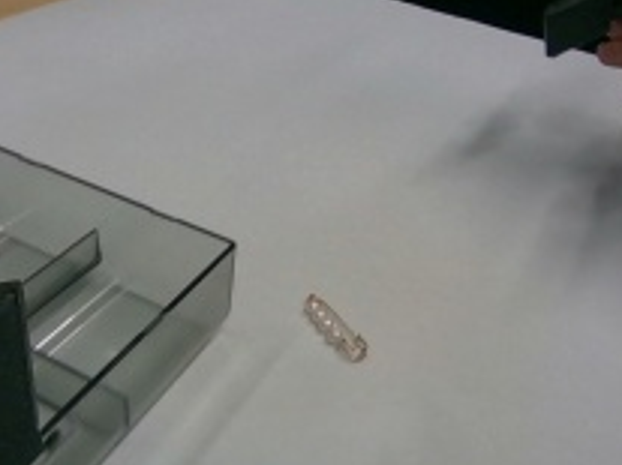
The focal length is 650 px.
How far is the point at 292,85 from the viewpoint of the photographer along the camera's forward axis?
17.34 inches

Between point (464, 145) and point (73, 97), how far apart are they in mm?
235

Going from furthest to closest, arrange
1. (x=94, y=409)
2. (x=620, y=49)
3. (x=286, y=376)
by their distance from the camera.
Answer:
1. (x=620, y=49)
2. (x=286, y=376)
3. (x=94, y=409)

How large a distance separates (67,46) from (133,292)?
0.255 m

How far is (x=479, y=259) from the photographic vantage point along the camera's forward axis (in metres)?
0.313

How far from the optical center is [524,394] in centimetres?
24.7

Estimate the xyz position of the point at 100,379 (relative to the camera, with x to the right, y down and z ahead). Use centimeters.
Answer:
(-5.6, 3.9, 17.0)

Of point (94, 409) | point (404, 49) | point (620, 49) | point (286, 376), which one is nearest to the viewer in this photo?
point (94, 409)

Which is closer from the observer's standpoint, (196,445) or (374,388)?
(196,445)

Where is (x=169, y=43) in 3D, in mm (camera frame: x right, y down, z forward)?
(-101, -134, 473)

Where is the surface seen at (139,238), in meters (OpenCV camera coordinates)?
(-0.064, 0.002, 0.241)

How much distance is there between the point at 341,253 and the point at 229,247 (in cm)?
9.1

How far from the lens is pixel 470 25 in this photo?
1.892 feet

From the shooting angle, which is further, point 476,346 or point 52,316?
point 476,346

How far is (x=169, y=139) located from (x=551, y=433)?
244mm

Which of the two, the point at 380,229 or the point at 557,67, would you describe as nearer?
the point at 380,229

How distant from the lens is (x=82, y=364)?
0.228 metres

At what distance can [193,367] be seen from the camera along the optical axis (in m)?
0.236

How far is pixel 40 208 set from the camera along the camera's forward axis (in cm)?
25.9

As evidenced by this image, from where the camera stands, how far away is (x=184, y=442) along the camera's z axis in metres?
0.210

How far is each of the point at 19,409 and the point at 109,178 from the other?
261 mm

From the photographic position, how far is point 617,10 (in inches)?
13.60

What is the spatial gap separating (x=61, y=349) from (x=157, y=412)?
45 mm
